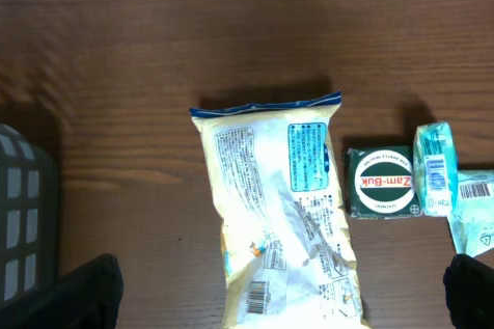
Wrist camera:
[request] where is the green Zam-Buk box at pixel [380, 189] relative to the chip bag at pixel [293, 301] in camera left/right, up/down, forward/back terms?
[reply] 7.8 cm right, 8.8 cm up and 2.6 cm forward
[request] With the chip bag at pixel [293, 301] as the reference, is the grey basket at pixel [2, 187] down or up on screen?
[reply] up
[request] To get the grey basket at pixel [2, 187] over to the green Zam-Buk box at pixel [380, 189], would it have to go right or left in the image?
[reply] right
